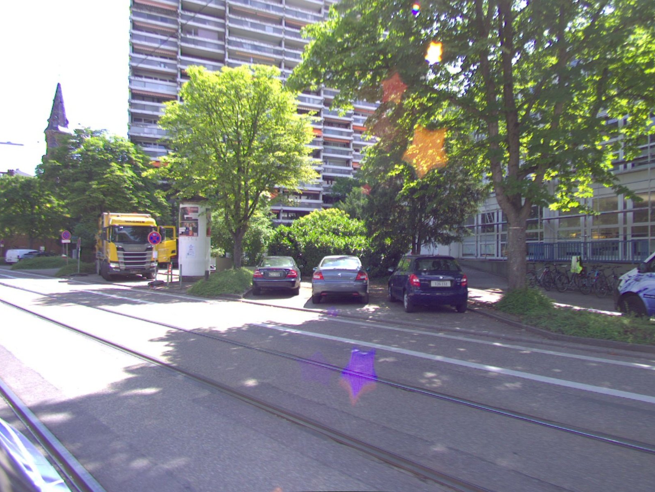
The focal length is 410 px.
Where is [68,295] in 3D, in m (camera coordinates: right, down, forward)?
(-10.06, 1.88, 16.42)

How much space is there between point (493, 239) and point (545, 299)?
15.0m

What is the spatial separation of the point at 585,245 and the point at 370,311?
13.2m

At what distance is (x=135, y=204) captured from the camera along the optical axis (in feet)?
100

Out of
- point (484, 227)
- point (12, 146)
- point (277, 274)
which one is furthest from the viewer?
point (12, 146)

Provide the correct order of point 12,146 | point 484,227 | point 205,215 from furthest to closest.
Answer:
1. point 12,146
2. point 484,227
3. point 205,215

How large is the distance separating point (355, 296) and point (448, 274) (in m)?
2.85

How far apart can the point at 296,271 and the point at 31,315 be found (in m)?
7.70

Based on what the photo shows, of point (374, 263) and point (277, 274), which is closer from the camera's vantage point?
point (277, 274)

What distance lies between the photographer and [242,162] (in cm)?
1937

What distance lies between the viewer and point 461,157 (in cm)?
1420

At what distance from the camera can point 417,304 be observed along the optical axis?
10.2 meters

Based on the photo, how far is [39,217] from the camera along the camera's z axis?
166 ft

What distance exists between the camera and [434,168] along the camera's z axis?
55.5 ft

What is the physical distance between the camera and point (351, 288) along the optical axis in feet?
38.7

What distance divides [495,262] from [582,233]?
15.6ft

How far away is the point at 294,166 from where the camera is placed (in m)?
19.9

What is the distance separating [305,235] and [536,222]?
12.5 metres

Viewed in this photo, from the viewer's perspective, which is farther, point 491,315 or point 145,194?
point 145,194

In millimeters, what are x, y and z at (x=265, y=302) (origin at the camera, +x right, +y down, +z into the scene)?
(-2109, 1868, 14046)

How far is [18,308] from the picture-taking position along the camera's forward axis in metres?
12.2

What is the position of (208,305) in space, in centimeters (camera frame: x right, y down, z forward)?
(-387, 187, 1353)

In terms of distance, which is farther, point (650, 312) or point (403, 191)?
point (403, 191)
